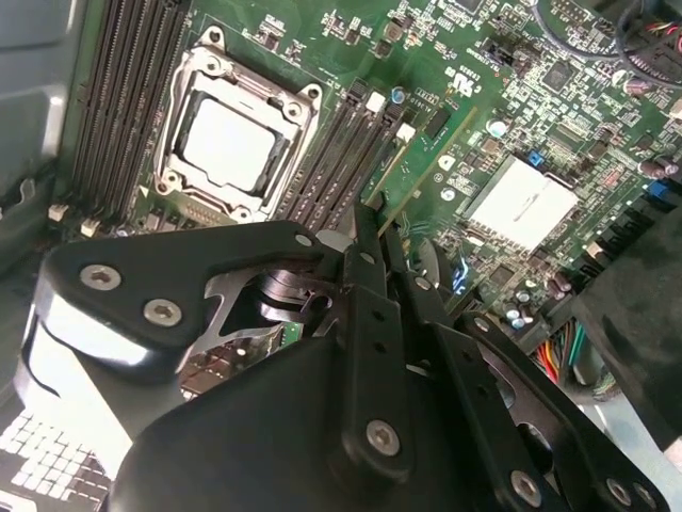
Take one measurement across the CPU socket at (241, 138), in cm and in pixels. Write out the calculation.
Real span ≈ 7.6 cm
Edge pixels: (171, 101), (295, 167)
Span in the image = sqrt((295 - 171)^2 + (167 - 101)^2) = 140 px
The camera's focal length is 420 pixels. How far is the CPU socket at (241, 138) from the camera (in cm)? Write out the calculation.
Distance = focal length * real span / span in the image = 420 * 7.6 / 140 = 22.8 cm
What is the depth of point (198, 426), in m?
0.061
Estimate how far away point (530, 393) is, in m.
0.104
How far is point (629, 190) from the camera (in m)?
0.234
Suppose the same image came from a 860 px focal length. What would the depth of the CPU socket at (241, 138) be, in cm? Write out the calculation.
Distance = focal length * real span / span in the image = 860 * 7.6 / 140 = 46.7 cm
